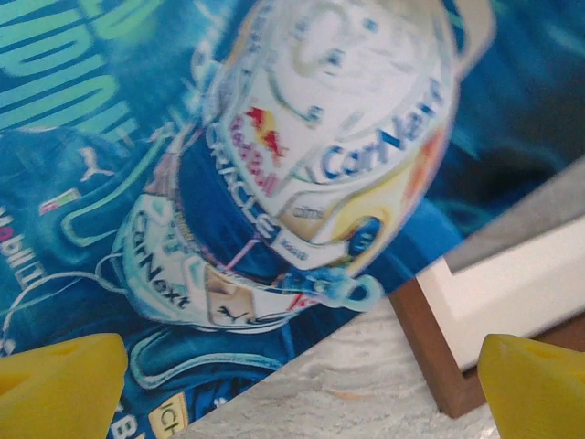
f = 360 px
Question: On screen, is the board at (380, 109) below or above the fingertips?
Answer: The board at (380, 109) appears above the fingertips in the picture.

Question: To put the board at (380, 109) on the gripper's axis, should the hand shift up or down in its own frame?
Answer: In the tool frame, the vertical direction toward the board at (380, 109) is up.

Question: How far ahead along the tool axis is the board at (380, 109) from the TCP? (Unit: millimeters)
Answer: The axial distance from the jaws to the board at (380, 109) is 67 millimeters.

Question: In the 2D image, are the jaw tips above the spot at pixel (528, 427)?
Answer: Yes.

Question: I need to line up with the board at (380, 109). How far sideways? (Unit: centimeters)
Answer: Centering the tool tip on the board at (380, 109) calls for a sideways translation of 2.9 centimeters to the right.

